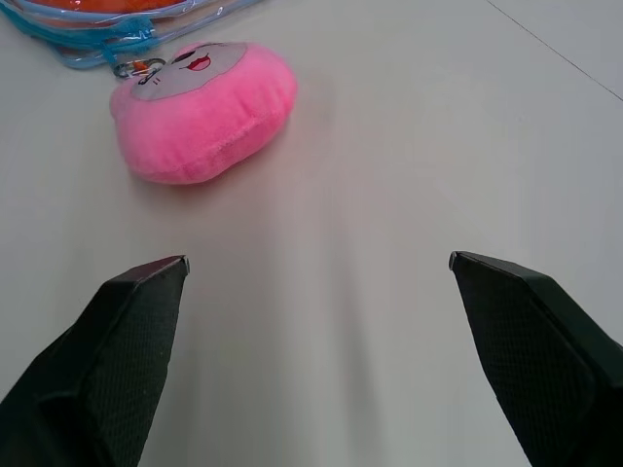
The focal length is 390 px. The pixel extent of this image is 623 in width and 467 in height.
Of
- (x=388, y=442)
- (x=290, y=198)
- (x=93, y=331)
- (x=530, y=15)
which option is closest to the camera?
(x=93, y=331)

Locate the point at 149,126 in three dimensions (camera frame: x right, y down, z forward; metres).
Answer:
(-0.075, -0.051, 0.183)

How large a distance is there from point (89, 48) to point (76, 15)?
0.022m

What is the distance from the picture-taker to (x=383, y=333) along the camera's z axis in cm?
18.5

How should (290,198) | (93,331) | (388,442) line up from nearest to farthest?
1. (93,331)
2. (388,442)
3. (290,198)

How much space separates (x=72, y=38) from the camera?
25.0 centimetres

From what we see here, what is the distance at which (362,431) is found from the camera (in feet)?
0.542

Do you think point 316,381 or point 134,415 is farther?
point 316,381

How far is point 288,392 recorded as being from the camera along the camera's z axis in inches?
6.83

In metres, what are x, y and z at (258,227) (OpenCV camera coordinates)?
(-0.026, -0.003, 0.214)

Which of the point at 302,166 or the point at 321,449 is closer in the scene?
the point at 321,449

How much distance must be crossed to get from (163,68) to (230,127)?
53 mm

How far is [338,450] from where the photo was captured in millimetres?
162

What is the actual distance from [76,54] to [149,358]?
27.0cm

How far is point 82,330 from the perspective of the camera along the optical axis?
2.46 inches

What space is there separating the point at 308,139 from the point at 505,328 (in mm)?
185

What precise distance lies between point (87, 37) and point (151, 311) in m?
0.252

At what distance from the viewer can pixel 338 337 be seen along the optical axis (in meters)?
0.185

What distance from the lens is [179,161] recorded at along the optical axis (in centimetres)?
18.3

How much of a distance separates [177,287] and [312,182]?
0.142 metres

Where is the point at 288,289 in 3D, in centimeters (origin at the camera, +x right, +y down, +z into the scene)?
(-0.9, 2.9, 19.7)

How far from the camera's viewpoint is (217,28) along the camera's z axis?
11.12 inches

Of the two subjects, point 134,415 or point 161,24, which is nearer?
point 134,415
